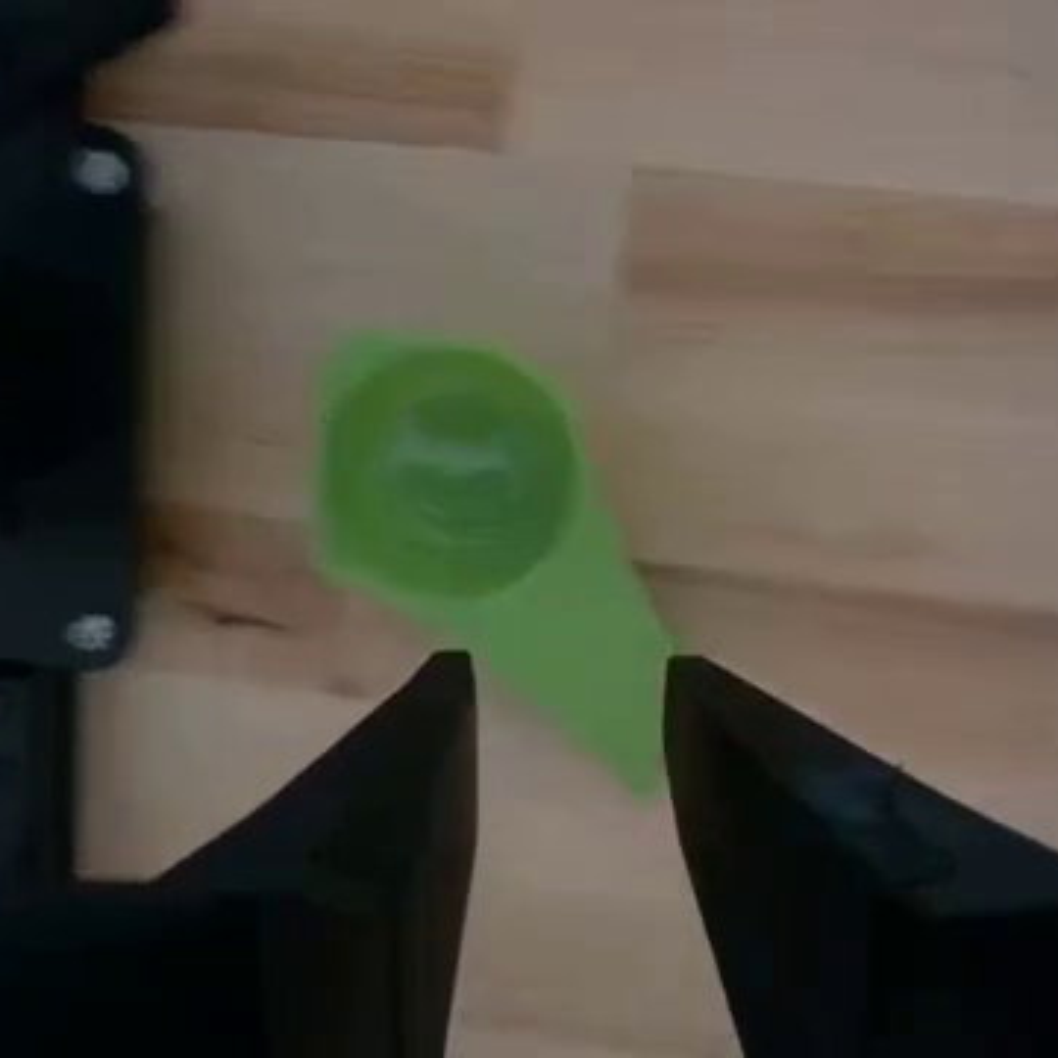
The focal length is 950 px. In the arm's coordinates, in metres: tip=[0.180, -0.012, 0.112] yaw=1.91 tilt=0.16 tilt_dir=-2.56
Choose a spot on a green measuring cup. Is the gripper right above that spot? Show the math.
Green measuring cup: pixel (462, 518)
Going straight down, the gripper lands at: (563, 535)
Gap right in the picture ≈ -0.022 m
Gap up in the picture ≈ 0.004 m
Picture right, in the arm's axes = (cos(yaw), sin(yaw)) = (cos(1.91), sin(1.91)) = (-0.333, 0.943)
Picture up, in the arm's axes = (-sin(yaw), cos(yaw)) = (-0.943, -0.333)
Move = gap right × picture right + gap up × picture up = -0.022 × (-0.333, 0.943) + 0.004 × (-0.943, -0.333) = (0.004, -0.022) m
New position = tip + move = (0.180, -0.012) + (0.004, -0.022) = (0.184, -0.034) m
Distance to move = √(0.004² + (-0.022)²) = 0.022 m
Lined up (within 0.02 m)? 0.022 ≥ 0.02, so no
